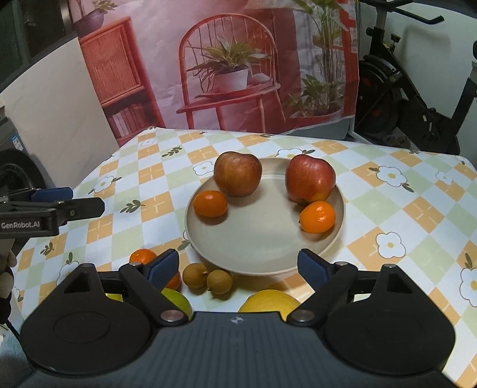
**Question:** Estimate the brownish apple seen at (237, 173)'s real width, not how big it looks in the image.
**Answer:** 6.2 cm

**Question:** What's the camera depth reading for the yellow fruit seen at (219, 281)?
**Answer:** 20.1 cm

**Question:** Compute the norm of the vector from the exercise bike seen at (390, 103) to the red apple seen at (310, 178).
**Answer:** 109.3 cm

